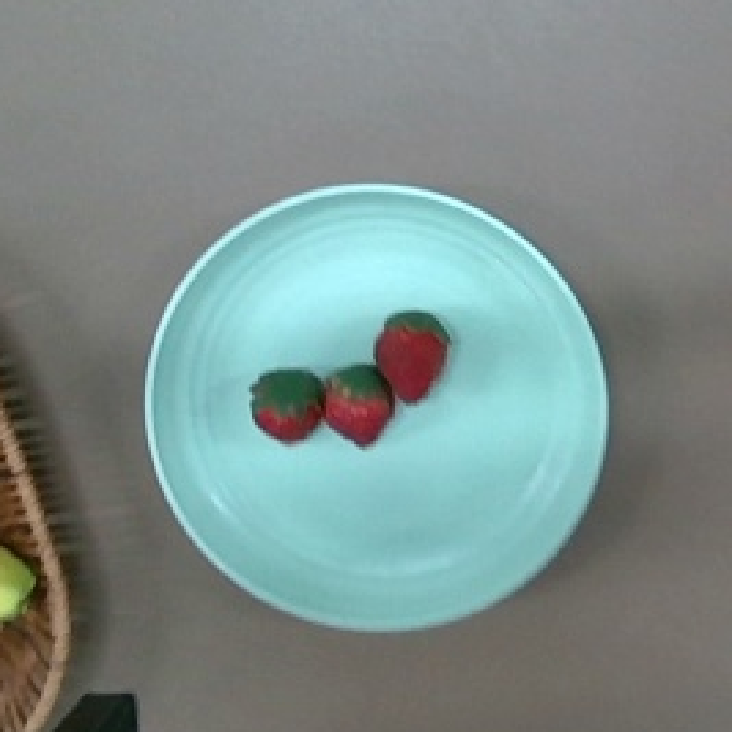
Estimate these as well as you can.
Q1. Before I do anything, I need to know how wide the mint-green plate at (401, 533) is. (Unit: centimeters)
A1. I'd put it at 19.8 cm.

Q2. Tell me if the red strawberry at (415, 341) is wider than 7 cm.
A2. No.

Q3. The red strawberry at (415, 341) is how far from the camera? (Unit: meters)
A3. Depth: 0.442 m.

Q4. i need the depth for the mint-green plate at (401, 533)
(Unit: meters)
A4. Roughly 0.488 m.

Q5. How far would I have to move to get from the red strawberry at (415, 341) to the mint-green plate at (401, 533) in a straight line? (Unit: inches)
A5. Roughly 4.0 in.

